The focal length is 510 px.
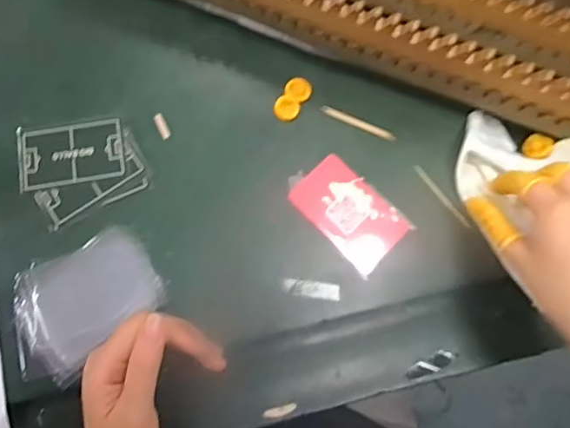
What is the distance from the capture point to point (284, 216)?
0.411m

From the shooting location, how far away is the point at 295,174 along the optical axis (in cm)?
42.1

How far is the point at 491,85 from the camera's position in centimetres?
40.0

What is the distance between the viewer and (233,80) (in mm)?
434

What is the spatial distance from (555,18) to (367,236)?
0.698 ft

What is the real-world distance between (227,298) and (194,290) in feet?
0.085

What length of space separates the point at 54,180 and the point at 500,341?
37.0cm

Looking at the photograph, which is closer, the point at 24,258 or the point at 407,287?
the point at 24,258

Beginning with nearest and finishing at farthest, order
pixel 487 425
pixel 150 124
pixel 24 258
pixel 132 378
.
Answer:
pixel 132 378 < pixel 24 258 < pixel 150 124 < pixel 487 425

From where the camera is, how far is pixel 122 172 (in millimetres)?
399

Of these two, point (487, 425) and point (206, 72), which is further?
point (487, 425)

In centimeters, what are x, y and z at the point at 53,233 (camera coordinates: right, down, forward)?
(-18.0, 1.6, 38.2)

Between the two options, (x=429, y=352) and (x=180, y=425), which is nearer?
(x=180, y=425)

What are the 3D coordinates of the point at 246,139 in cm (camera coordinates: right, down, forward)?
(-3.2, -6.2, 42.0)

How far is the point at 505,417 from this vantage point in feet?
3.860

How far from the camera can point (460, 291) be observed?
424 millimetres

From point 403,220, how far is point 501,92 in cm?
12.4

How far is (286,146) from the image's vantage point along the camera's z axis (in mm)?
424

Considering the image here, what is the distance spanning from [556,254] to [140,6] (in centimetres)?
38.6

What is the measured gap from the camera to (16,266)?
373 millimetres

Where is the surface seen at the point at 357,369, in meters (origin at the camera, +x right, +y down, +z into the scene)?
(0.053, 0.117, 0.411)

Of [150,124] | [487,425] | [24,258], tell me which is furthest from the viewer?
[487,425]

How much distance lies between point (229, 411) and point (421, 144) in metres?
0.258
